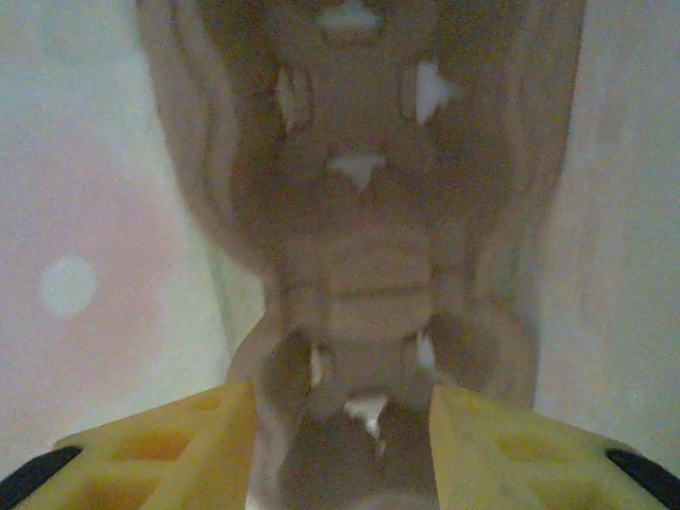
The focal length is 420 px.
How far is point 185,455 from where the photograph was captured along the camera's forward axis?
0.206 ft

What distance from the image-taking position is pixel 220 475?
69 millimetres

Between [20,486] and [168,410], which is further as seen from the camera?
[168,410]

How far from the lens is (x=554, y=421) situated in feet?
0.24

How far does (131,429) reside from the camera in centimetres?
7.0

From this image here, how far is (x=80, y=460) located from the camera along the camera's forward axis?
0.06m

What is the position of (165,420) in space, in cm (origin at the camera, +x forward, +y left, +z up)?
(7.3, 3.1, -2.9)

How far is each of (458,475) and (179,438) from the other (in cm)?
4.9

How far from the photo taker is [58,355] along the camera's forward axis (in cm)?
17.5

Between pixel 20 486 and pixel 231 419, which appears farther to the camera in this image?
pixel 231 419

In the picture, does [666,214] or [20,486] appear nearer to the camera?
[20,486]

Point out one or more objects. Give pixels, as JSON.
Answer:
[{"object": "pulp carrier", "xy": [356, 267]}]

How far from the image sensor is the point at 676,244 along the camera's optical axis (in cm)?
14.8

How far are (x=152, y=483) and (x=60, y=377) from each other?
0.513 ft

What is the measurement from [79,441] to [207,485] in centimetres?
2.2

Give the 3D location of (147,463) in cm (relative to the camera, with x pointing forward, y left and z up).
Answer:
(6.1, 2.8, -3.1)

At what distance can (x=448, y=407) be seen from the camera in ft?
0.26

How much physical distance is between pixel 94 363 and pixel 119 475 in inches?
5.37
